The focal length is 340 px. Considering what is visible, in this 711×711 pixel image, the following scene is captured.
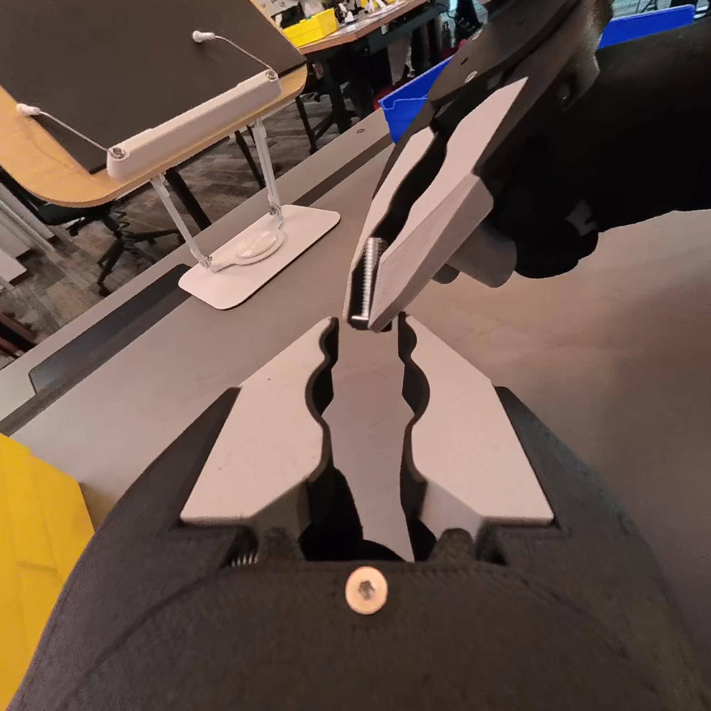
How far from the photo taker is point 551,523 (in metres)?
0.061

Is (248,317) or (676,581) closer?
(676,581)

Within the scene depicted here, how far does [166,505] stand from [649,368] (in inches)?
11.03

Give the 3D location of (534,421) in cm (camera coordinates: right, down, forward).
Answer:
(4.4, 1.6, 8.1)

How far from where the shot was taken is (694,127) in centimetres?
13.3

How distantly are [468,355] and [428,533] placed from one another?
13.8 centimetres

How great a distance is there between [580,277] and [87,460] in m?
0.482

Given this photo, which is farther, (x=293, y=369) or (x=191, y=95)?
(x=191, y=95)

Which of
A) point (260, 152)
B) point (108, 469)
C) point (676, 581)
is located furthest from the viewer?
point (260, 152)

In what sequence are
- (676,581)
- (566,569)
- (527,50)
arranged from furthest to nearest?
1. (676,581)
2. (527,50)
3. (566,569)

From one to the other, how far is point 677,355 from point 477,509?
0.823 feet

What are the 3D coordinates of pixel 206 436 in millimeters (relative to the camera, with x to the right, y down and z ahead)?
(-35, 19, 81)

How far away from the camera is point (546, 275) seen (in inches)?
7.04

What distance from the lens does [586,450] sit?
201 millimetres

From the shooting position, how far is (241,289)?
1.477 ft

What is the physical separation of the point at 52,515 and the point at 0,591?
94 mm

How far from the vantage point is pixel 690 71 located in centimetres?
12.7

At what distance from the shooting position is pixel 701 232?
0.279 metres

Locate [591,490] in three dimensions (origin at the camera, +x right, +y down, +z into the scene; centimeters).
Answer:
(4.7, 2.7, 6.5)

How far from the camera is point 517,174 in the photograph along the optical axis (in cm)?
13.4

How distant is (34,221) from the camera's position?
341.0 centimetres

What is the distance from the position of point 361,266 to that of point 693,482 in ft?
0.684
